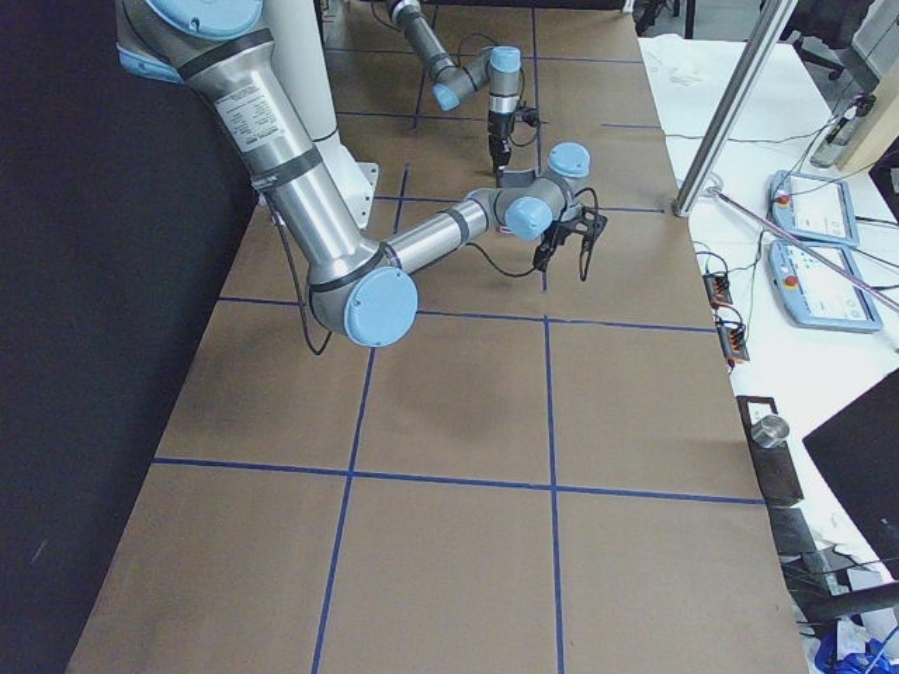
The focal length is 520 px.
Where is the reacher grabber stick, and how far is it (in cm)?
(714, 184), 166.0 cm
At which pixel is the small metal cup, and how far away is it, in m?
(771, 431), 1.083 m
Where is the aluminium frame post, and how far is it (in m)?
(769, 27), 1.025 m
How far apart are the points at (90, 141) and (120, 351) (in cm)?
40.1
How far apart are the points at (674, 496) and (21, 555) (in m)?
1.137
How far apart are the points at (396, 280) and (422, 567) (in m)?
0.535
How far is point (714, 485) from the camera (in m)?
1.009
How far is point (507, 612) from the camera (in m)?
0.885
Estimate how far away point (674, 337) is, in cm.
121.2
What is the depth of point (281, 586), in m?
0.907
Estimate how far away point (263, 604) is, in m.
0.890
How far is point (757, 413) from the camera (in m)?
1.132
